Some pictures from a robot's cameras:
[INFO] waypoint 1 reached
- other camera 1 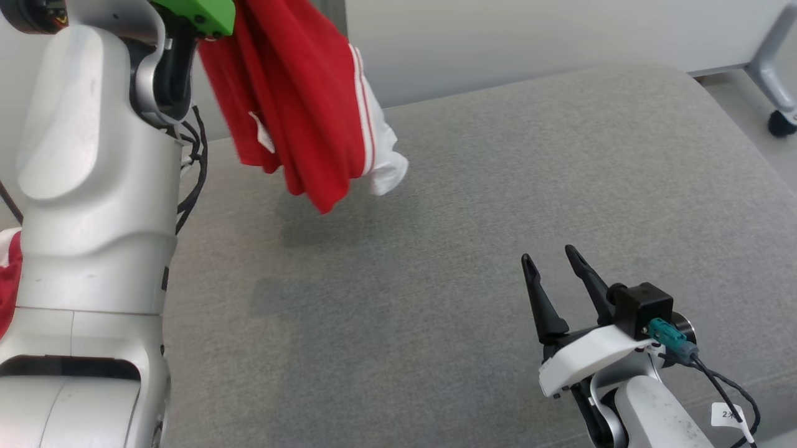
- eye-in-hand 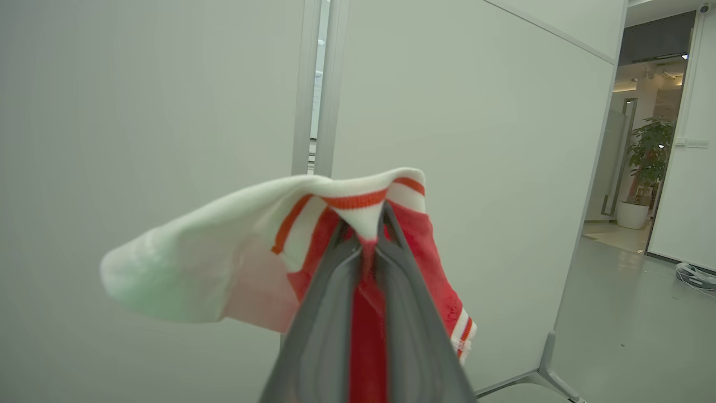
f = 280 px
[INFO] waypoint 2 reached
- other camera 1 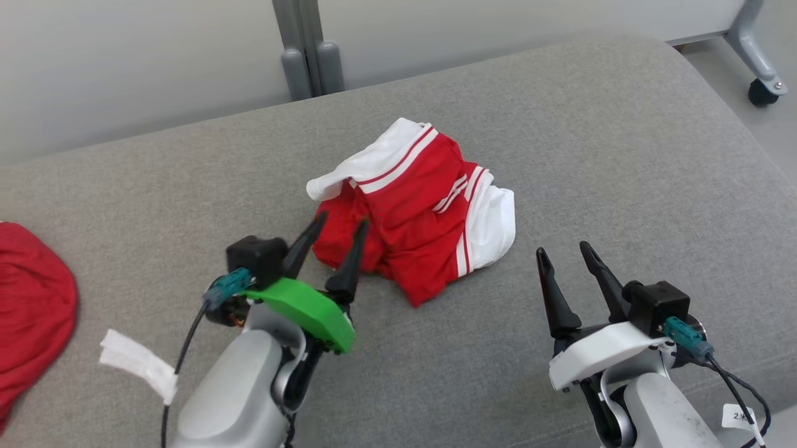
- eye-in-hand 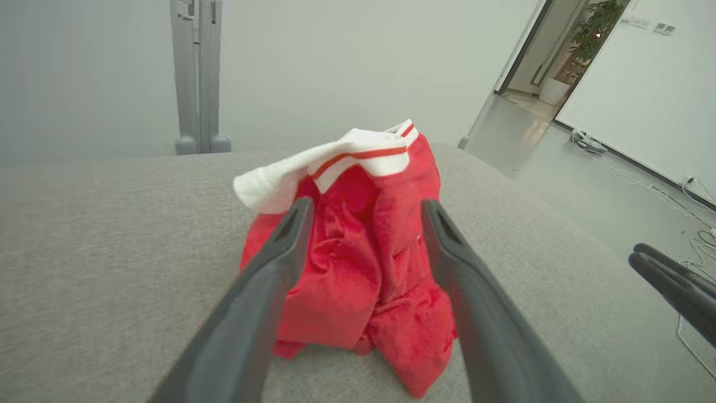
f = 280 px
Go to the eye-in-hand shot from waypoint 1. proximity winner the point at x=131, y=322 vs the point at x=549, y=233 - the point at x=131, y=322
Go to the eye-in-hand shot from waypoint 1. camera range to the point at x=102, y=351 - 47.3 cm
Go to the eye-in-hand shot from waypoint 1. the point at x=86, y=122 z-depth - 41.3 cm
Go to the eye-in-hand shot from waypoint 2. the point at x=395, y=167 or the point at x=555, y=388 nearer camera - the point at x=555, y=388
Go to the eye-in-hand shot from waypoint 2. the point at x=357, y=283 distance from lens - 14.5 cm
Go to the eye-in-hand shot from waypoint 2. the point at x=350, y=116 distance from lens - 77.5 cm
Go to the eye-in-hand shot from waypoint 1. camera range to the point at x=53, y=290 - 43.3 cm
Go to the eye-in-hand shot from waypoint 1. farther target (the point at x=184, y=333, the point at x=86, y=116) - the point at x=184, y=333
